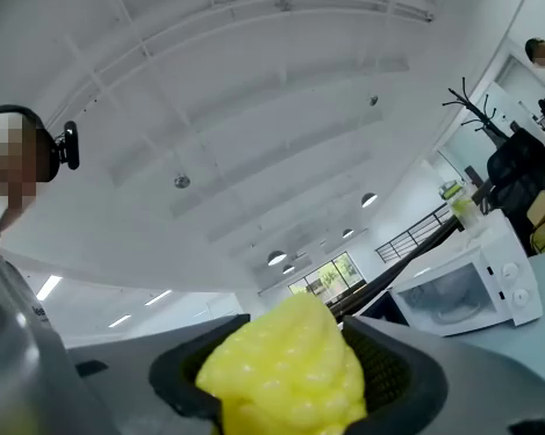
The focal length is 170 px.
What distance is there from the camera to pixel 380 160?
461.1 cm

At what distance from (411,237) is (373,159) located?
2.806 metres

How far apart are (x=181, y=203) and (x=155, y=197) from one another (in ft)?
1.722

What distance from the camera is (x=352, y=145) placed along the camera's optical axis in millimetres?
3966

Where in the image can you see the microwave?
[468, 284]

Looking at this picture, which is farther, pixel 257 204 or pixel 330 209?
pixel 330 209

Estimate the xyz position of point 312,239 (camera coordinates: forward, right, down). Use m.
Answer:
(6.901, 1.581, 0.893)

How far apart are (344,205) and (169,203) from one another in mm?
5548

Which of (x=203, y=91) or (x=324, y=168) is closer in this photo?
(x=203, y=91)

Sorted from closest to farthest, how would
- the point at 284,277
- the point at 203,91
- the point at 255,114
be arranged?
1. the point at 203,91
2. the point at 255,114
3. the point at 284,277

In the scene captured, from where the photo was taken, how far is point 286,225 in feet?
17.887

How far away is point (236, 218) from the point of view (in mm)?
4288

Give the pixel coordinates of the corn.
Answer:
(281,391)

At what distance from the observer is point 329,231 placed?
7010 millimetres

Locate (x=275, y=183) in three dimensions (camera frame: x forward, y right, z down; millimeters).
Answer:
(3956, 70, -762)

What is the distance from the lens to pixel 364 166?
4780 mm

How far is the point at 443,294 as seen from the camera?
1.572 feet

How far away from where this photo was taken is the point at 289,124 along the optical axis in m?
2.880

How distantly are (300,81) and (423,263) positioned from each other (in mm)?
2829
